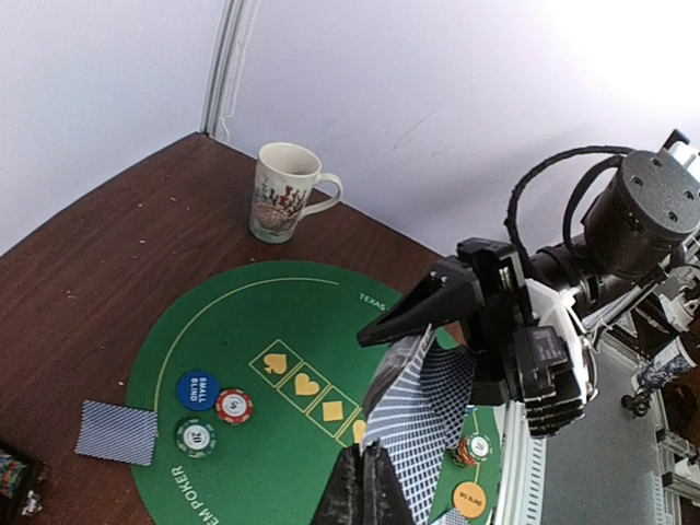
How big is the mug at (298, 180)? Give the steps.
Actual span ≈ 14.4 cm
Edge pixels: (292, 236), (303, 146)
Span in pixels = √((303 - 292)² + (236 - 146)²) = 91 px
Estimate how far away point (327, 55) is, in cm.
60.9
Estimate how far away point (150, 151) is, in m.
0.61
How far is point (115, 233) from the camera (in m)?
0.47
